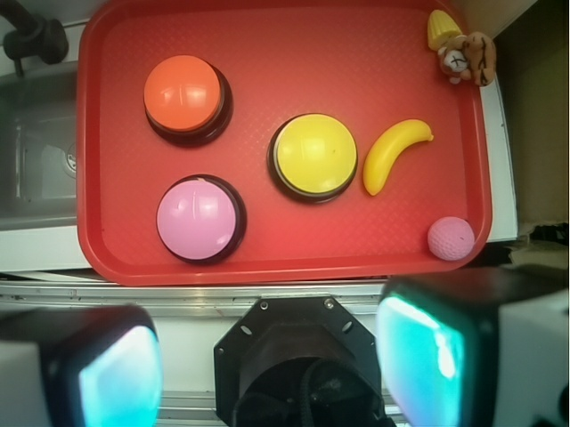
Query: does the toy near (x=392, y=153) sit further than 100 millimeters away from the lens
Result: yes
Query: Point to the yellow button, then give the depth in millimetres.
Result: (x=316, y=155), 260 millimeters
